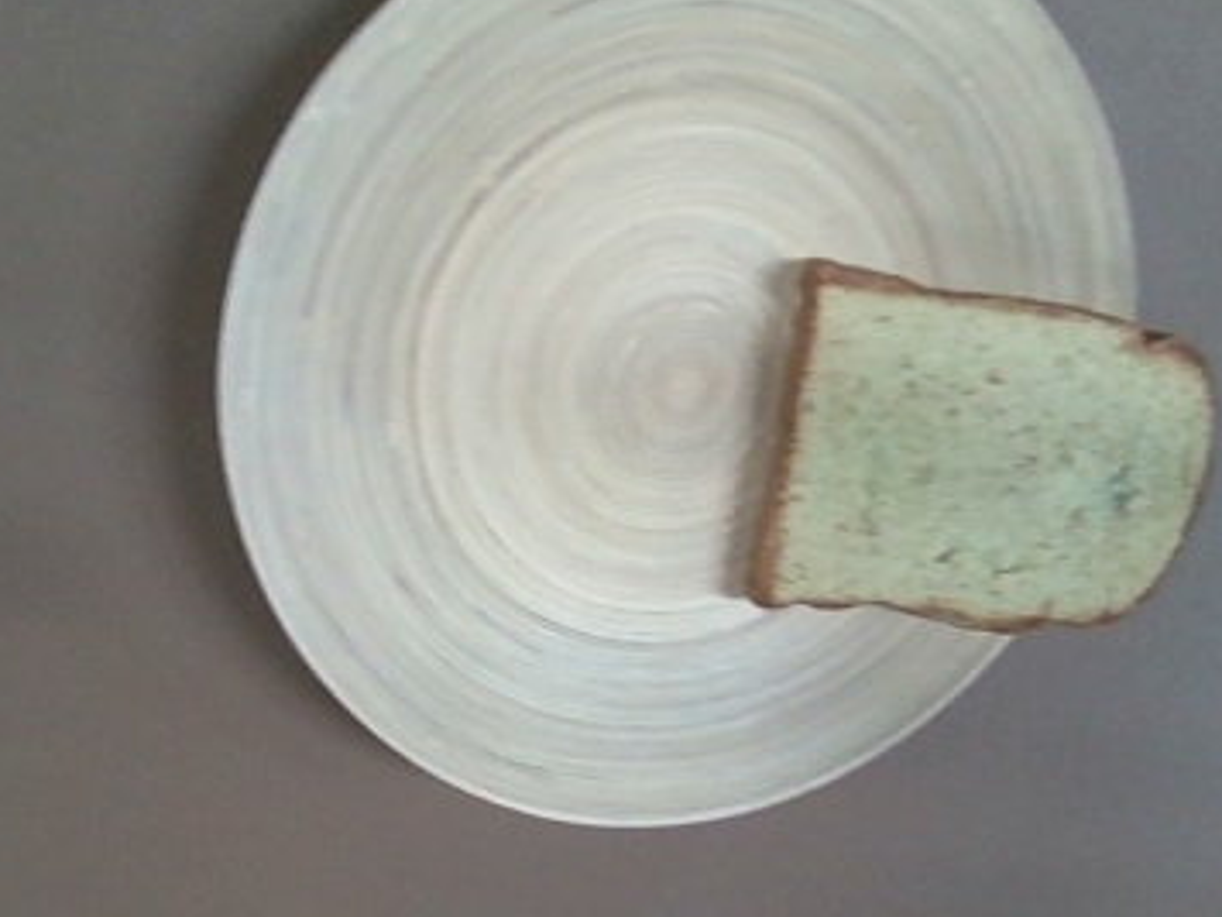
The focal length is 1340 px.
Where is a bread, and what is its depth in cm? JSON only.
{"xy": [990, 458], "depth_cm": 43.7}
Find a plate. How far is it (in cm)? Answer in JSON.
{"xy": [701, 73], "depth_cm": 39.7}
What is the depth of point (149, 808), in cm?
45.2
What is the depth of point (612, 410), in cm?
43.9
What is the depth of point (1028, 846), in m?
0.568
